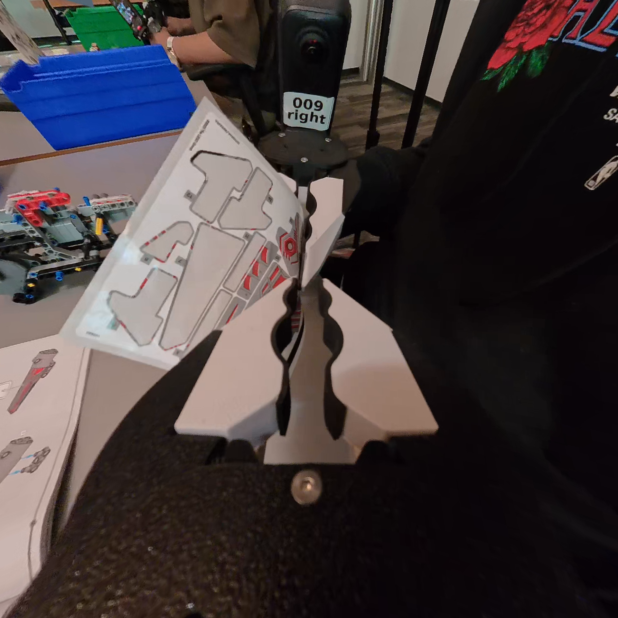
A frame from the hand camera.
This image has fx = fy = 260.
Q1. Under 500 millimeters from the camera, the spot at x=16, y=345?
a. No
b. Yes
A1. b.

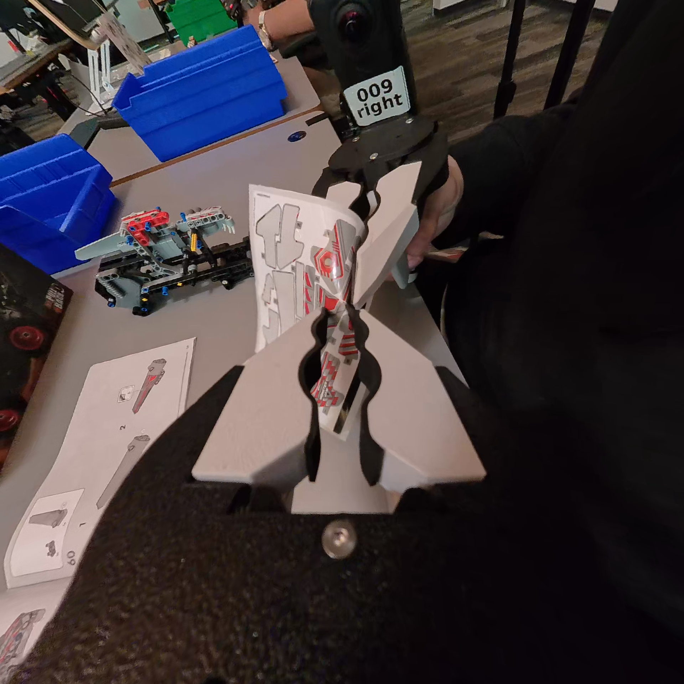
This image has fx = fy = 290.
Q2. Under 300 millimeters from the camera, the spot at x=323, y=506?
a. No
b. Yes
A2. b.

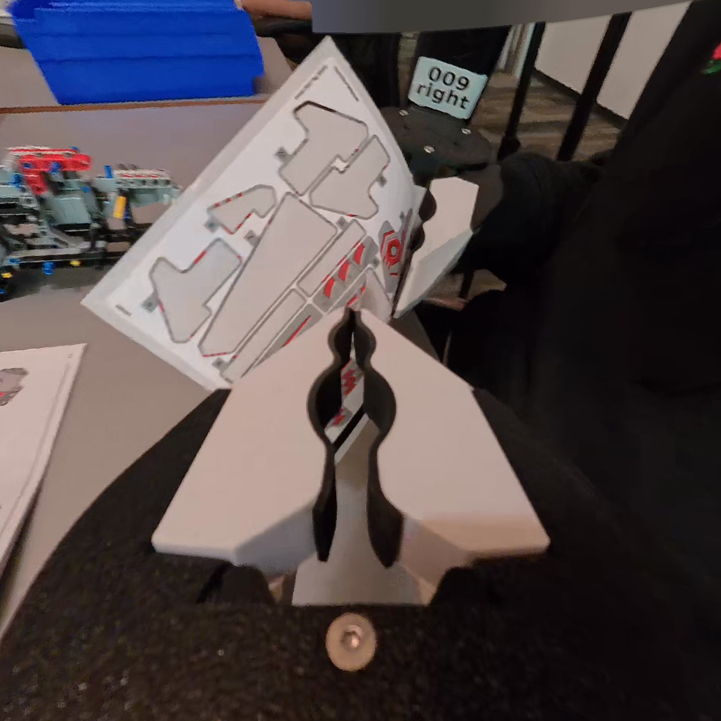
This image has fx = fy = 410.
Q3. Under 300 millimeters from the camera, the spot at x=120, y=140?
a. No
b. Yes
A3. a.

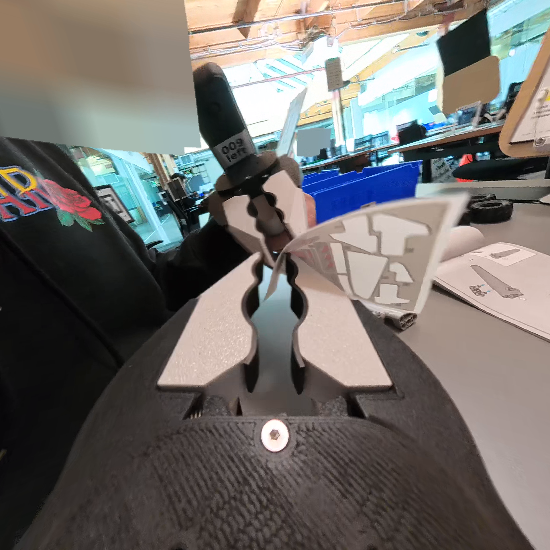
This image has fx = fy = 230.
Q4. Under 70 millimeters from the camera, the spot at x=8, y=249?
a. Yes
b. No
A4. b.

